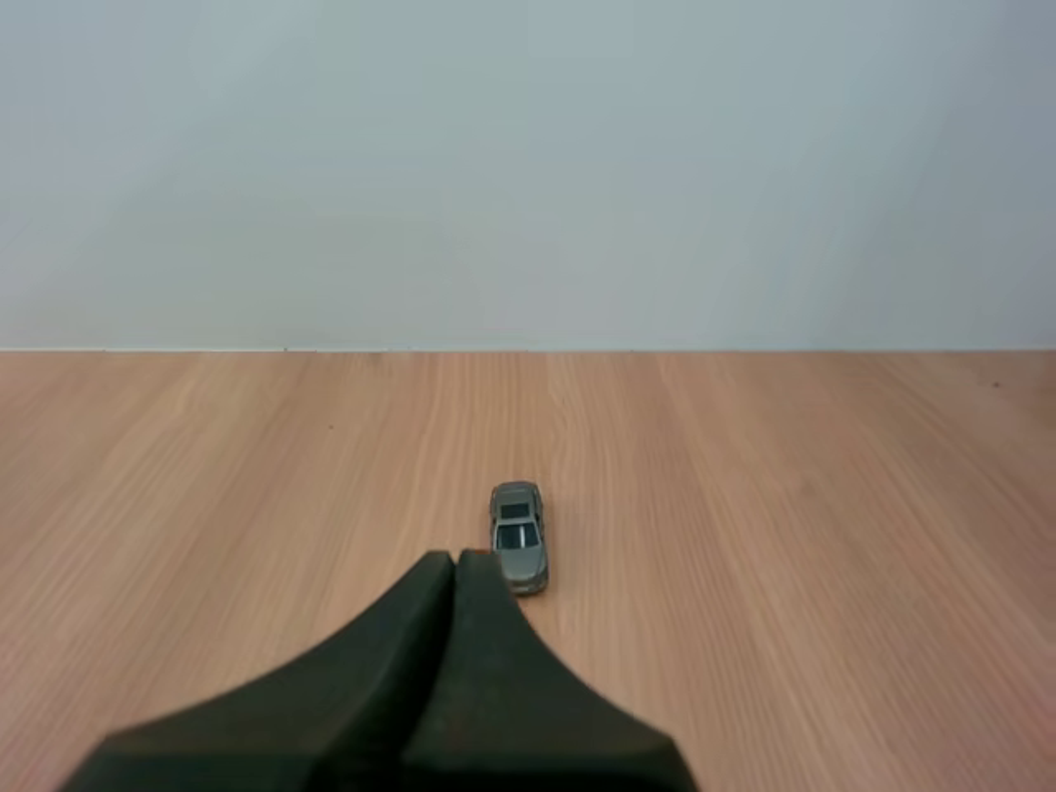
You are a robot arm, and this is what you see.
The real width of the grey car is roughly 0.025 metres.
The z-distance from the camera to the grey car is 0.300 metres.
